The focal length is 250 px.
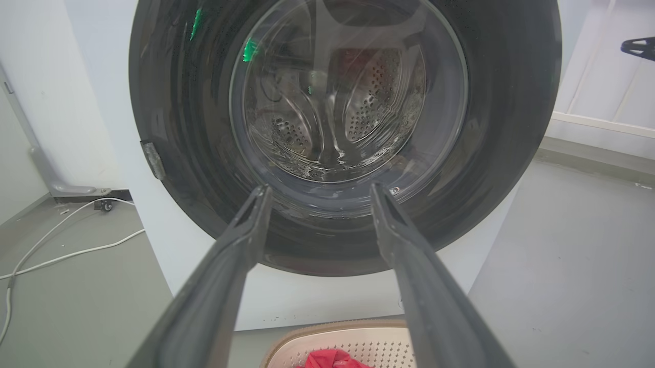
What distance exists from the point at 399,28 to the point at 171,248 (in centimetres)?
46.0

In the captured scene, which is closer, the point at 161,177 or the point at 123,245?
the point at 161,177

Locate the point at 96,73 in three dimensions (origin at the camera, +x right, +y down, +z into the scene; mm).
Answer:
(-255, -116, 268)

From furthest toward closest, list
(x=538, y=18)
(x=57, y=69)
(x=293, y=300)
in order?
(x=57, y=69) → (x=293, y=300) → (x=538, y=18)

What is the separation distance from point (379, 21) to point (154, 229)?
16.89 inches

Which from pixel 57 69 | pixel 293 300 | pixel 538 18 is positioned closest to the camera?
pixel 538 18

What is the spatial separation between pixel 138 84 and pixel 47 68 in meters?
0.862

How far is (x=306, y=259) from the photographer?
0.397 m

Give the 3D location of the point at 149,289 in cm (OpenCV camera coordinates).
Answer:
(-47.0, 29.8, 65.6)

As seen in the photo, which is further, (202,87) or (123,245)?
(123,245)

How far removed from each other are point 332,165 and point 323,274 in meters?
0.180

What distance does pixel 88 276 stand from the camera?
685 millimetres

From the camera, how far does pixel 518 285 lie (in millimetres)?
678

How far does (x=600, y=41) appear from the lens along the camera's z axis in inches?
44.78

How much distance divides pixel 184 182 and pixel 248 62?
16.7cm

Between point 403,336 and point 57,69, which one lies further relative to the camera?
point 57,69

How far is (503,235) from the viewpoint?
84.8 centimetres

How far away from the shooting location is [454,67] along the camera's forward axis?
310 mm

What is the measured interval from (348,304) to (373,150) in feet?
1.079

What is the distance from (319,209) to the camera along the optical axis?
0.399 m

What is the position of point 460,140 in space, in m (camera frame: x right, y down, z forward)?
(0.184, -0.051, 0.341)

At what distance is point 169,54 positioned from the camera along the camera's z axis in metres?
0.251

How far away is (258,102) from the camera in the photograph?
1.097 ft
